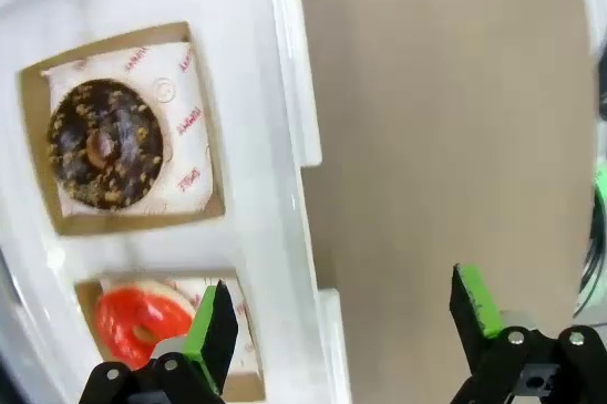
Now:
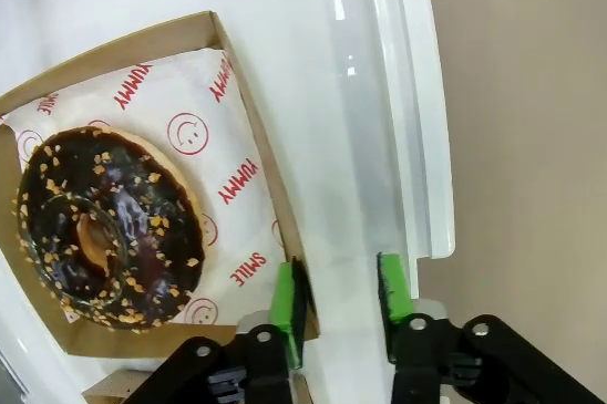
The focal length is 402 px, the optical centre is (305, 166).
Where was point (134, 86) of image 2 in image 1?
[137, 60]
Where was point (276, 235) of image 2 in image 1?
[208, 158]
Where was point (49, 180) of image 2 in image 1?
[79, 105]
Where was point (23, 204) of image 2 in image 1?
[58, 120]
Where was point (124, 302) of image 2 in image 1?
[111, 182]
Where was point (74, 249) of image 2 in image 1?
[83, 153]
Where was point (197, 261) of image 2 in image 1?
[159, 160]
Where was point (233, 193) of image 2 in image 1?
[185, 128]
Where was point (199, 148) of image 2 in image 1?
[169, 100]
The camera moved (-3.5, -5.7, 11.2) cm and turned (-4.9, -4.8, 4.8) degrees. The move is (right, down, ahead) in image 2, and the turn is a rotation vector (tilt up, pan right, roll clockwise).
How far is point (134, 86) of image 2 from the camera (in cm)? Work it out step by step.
Same point in image 1: (137, 60)
Lens distortion: too large to triangulate
Depth ≈ 15.5 cm
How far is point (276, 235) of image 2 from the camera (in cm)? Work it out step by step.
Same point in image 1: (208, 158)
Lens distortion: small
Corrected for the turn = (208, 158) rotated by (4.9, 4.8, -4.8) degrees = (241, 131)
Parallax in y = 131 - 235 = -104 px
Pixels from centre = 131 - 166 = -35 px
Depth = (focal length · move down - pixels from centre · move ahead) / parallax = (402 · (-5.7) - (-35) · 11.2) / (-104) = (-2291.4 - (-392)) / (-104) = -1899.4 / (-104) = 18.3 cm
